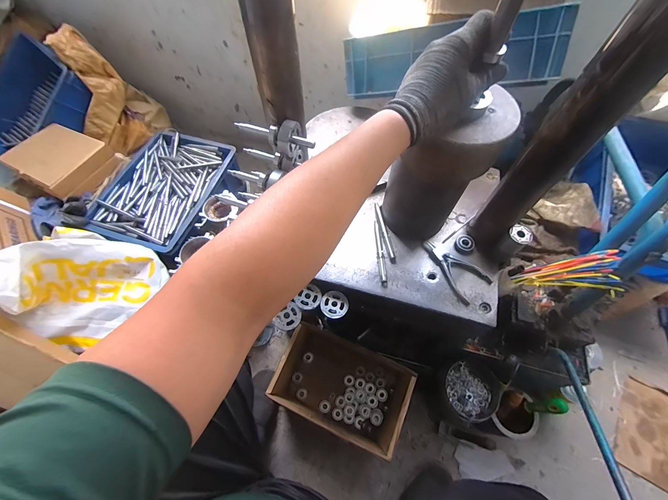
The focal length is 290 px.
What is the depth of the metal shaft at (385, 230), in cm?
57.5
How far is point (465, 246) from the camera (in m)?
0.56
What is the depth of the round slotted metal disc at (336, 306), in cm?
54.7
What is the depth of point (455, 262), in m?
0.53
